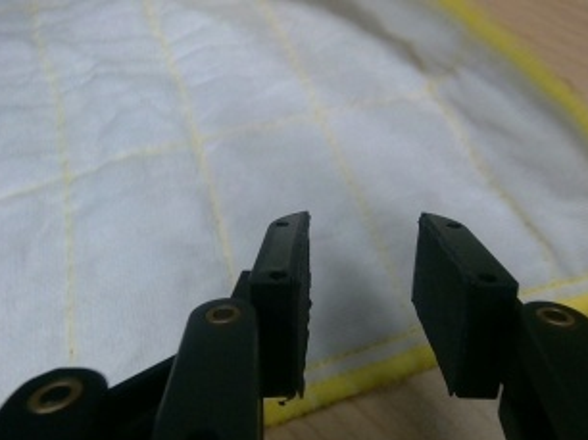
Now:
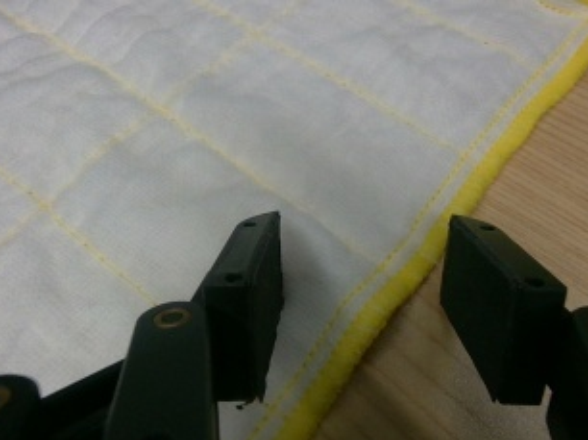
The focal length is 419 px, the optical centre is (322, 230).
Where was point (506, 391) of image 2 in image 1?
on the gripper
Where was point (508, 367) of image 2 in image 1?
on the gripper
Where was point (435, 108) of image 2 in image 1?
[486, 183]
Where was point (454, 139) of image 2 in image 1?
[504, 215]
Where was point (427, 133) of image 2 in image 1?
[478, 208]
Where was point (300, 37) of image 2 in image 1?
[359, 104]
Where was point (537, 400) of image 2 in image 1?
on the gripper
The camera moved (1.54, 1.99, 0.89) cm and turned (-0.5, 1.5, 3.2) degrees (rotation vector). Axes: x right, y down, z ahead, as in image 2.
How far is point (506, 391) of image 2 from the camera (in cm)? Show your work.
Match in image 1: it moves with the camera, so can't triangulate
Depth by eye ≈ 7.2 cm
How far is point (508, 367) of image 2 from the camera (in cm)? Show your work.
Match in image 1: it moves with the camera, so can't triangulate
Depth by eye ≈ 7.0 cm
